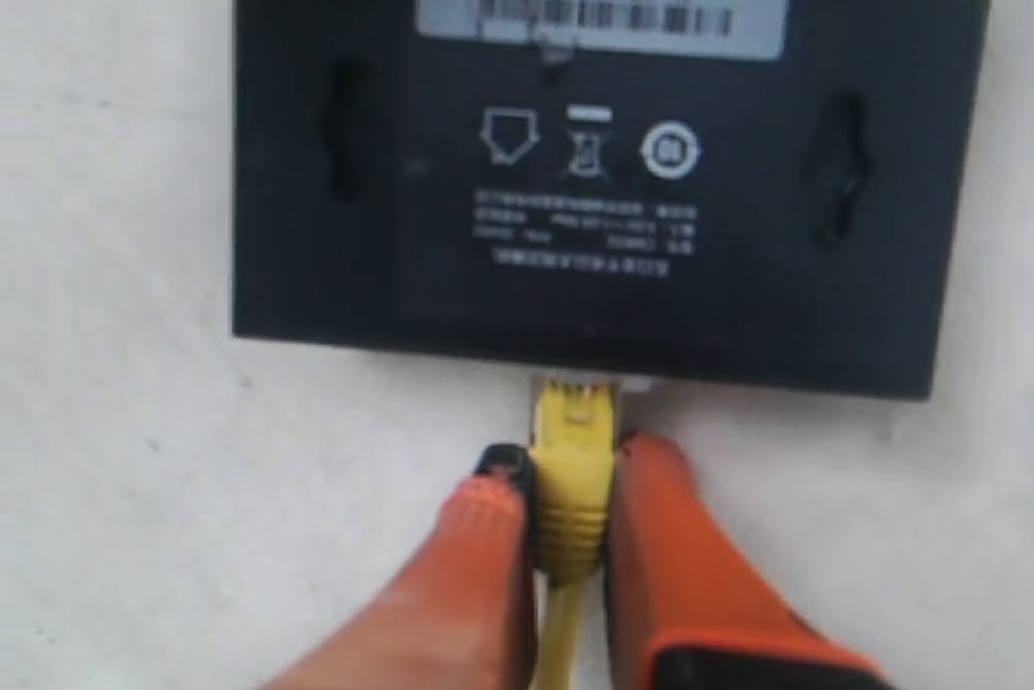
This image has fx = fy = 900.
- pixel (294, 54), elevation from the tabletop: 2.6 cm
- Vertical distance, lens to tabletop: 12.6 cm
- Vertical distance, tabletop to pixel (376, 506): 0.0 cm
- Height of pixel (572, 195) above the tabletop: 2.5 cm
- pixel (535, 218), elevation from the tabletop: 2.5 cm
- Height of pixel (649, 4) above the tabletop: 2.6 cm
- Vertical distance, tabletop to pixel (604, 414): 1.6 cm
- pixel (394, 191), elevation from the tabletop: 2.5 cm
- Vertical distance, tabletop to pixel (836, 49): 2.5 cm
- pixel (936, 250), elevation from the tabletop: 2.4 cm
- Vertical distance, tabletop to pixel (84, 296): 0.0 cm
